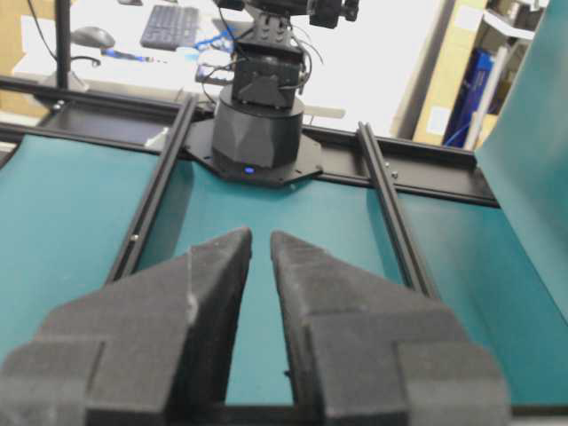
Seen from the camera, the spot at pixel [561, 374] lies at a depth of 23 inches.
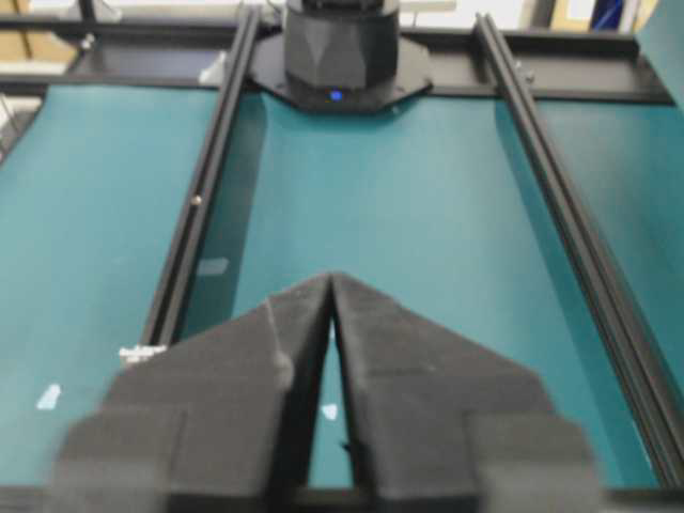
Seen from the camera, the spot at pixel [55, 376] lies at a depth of 18 inches.
